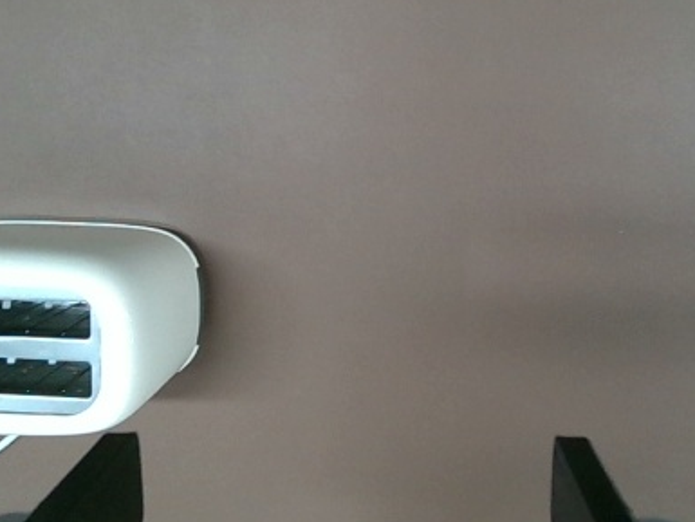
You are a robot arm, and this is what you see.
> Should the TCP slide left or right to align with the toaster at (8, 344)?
To reach the toaster at (8, 344), the hand has to go left.
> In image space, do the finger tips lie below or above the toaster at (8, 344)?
The finger tips appear below the toaster at (8, 344) in the frame.
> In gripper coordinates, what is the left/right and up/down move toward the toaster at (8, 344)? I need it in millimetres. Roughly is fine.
In the end effector's frame, pointing the fingers straight at the toaster at (8, 344) calls for a shift of 264 millimetres left and 60 millimetres down.
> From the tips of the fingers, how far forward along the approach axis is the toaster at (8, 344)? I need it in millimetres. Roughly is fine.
The toaster at (8, 344) lies ahead of the gripper tips, along the gripper axis, by 329 millimetres.
